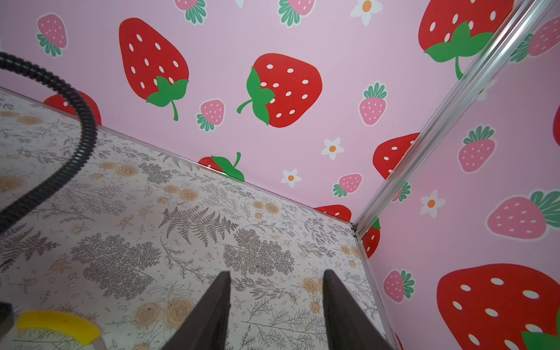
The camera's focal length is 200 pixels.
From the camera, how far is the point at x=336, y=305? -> approx. 7.3 centimetres
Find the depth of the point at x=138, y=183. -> approx. 44.0 centimetres
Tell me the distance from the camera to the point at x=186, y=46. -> approx. 47.2 centimetres
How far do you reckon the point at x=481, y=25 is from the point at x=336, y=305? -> approx. 62.0 centimetres
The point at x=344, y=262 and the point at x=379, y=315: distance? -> approx. 11.5 centimetres
